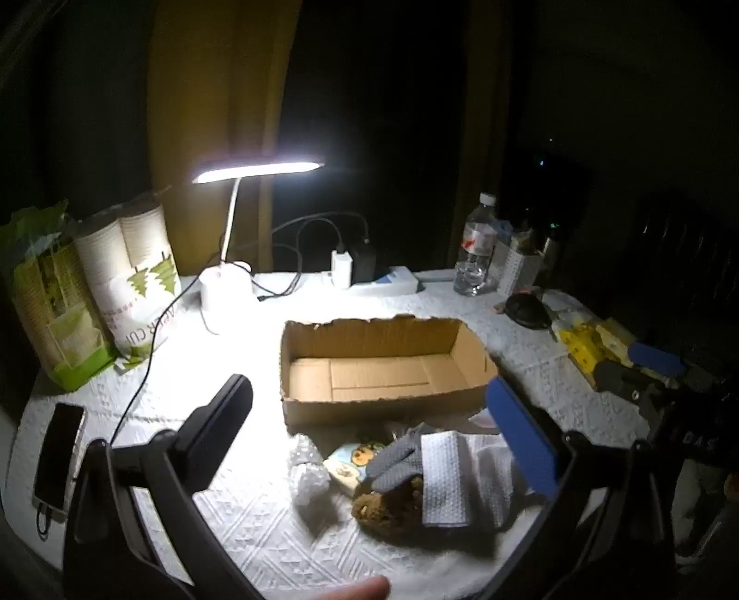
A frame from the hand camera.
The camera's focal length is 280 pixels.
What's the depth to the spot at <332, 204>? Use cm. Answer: approximately 71.3 cm
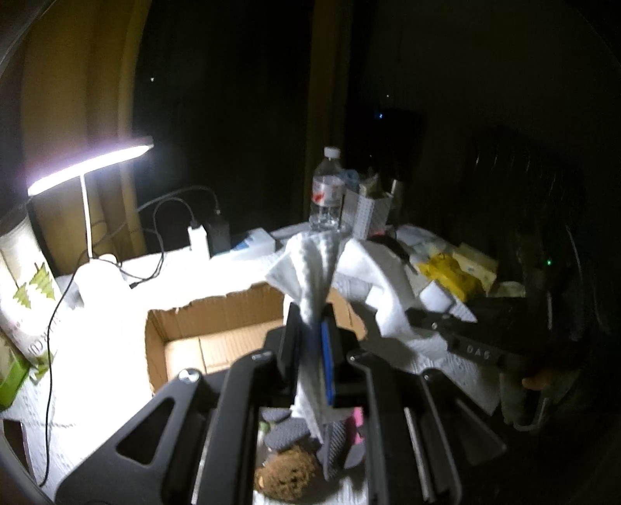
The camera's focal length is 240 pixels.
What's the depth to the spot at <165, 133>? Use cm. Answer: approximately 45.9 cm
